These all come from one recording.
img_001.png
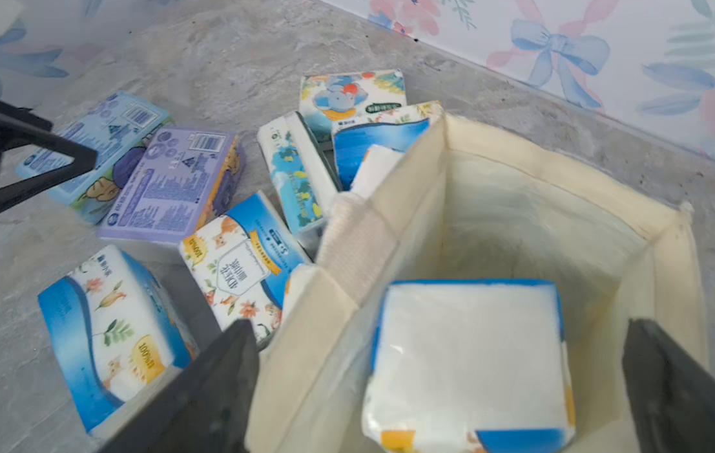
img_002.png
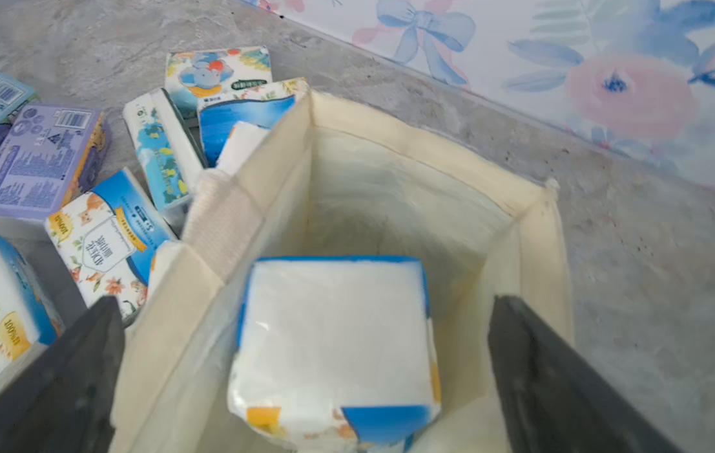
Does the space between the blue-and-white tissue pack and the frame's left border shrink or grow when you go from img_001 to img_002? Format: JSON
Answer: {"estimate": "shrink"}
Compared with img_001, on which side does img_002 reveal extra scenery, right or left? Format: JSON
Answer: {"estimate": "right"}
